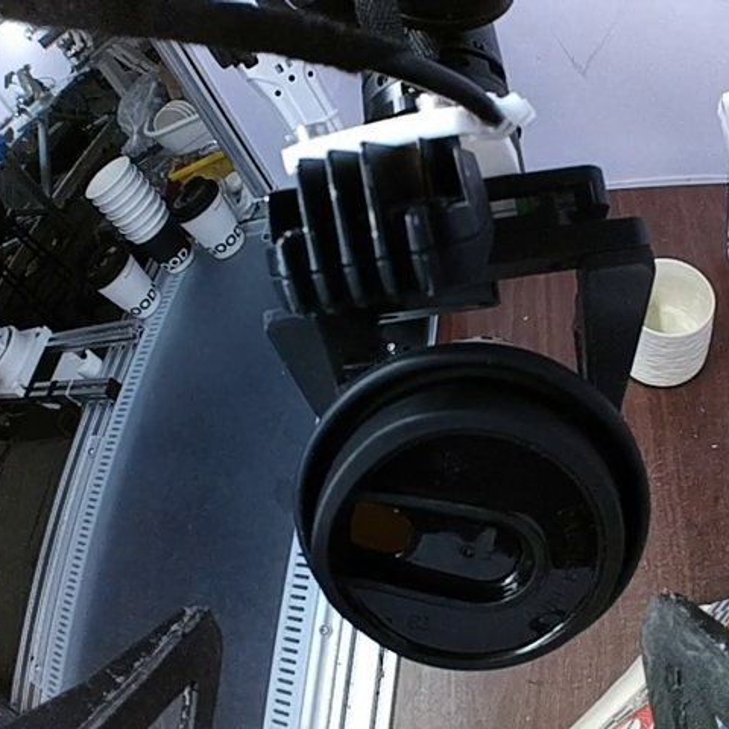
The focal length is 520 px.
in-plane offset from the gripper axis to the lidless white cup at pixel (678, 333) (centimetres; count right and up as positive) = [24, -7]
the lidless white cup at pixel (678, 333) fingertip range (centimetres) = 43
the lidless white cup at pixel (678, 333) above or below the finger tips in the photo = above
